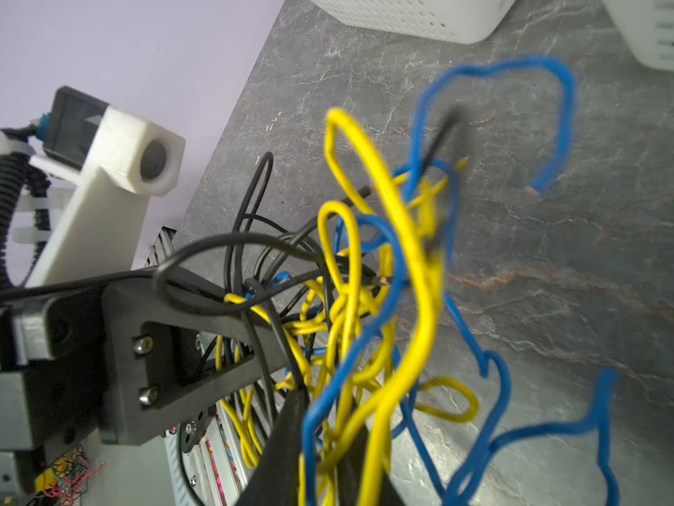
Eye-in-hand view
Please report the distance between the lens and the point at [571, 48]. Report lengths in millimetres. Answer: 183 mm
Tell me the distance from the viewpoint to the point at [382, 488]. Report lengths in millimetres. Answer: 66 mm
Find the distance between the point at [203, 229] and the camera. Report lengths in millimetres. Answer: 464 mm
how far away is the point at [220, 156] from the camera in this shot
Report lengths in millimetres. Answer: 488 mm
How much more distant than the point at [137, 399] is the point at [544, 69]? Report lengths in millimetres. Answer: 72 mm
